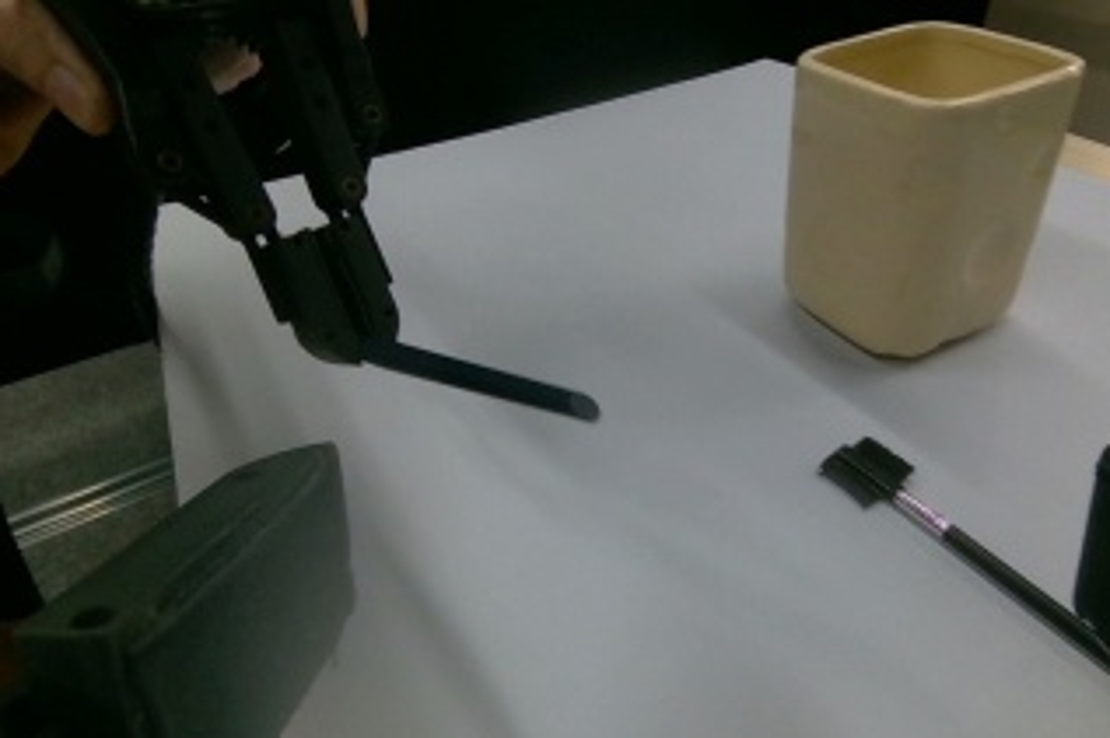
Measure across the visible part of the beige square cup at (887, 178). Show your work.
Real size ~ 10.1 cm
Opposite edges: (790, 150), (1039, 223)
Size in pixels = sqrt((1039 - 790)**2 + (223 - 150)**2) = 259 px
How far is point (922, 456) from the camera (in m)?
0.278
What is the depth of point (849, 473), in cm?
27.0
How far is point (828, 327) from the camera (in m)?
0.343
